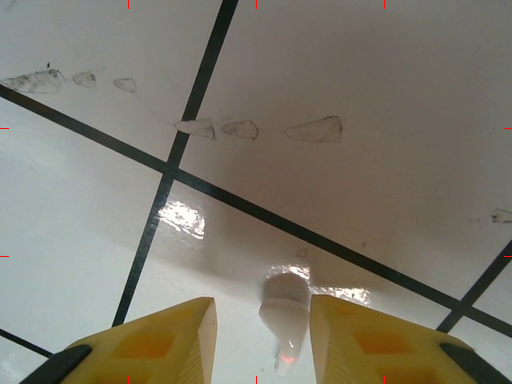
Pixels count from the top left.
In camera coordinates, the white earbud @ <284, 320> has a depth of 4 inches.
